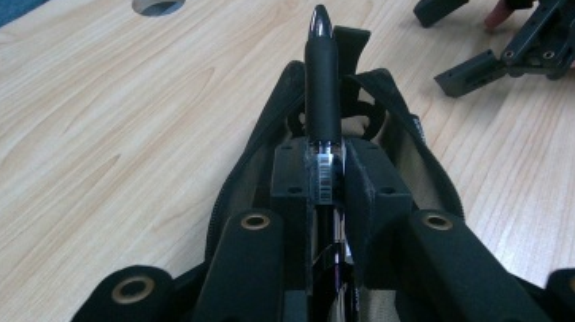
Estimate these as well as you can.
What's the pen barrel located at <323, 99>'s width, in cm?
1.1 cm

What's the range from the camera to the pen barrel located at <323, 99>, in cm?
11.3 cm

